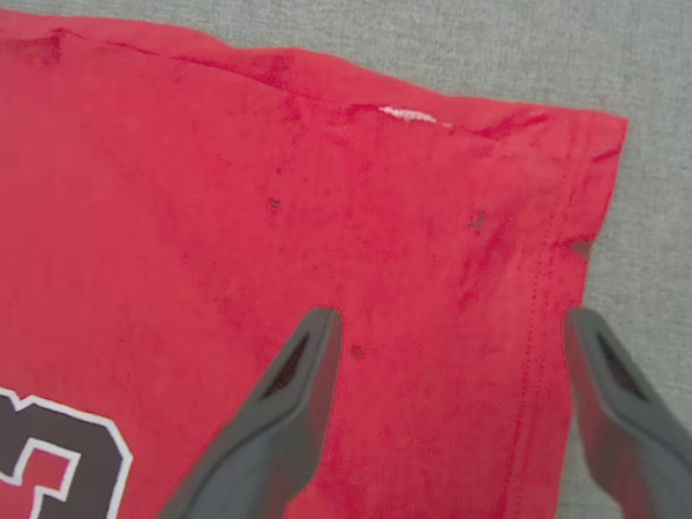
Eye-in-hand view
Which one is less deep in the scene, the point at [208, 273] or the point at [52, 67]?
The point at [208, 273].
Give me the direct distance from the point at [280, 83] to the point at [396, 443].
~138 mm.
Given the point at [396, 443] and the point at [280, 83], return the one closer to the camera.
The point at [396, 443].
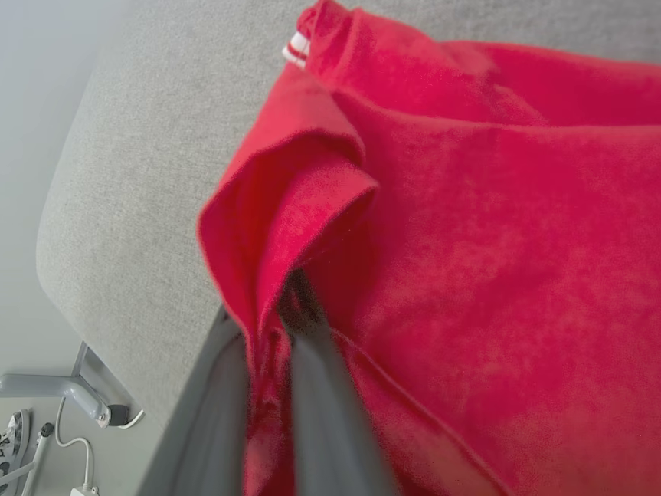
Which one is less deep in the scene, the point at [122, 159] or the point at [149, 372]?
The point at [149, 372].
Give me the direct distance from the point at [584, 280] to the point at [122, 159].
~316 mm.
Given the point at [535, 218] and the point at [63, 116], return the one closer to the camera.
The point at [535, 218].
